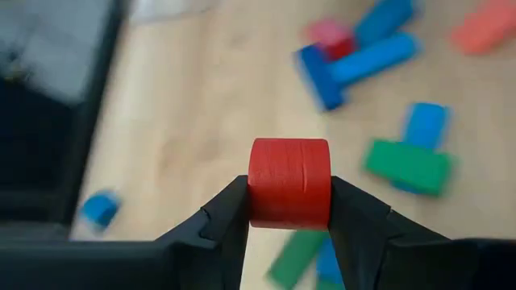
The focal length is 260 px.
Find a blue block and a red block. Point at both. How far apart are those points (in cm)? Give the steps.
Blue block: at (397, 48), depth ≈ 23.9 cm
Red block: at (330, 35), depth ≈ 25.9 cm
Difference in the image plane ≈ 6.0 cm
Depth difference = 25.9 − 23.9 = 2.0 cm
Distance = √(difference in the image plane² + depth difference²) = √(6.0² + 2.0²) = 6.3 cm
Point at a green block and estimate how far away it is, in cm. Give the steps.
Location: (401, 162)
Opposite edges: (403, 181), (413, 146)
Span in the image = √((413 − 403)² + (181 − 146)²) = 36 px
Physical span ≈ 2.9 cm
Distance from the camera = focal length × physical span / span in the image = 260 × 2.9 / 36 = 20.9 cm
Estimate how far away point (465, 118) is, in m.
0.220
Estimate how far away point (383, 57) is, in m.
0.241
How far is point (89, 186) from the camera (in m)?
0.330
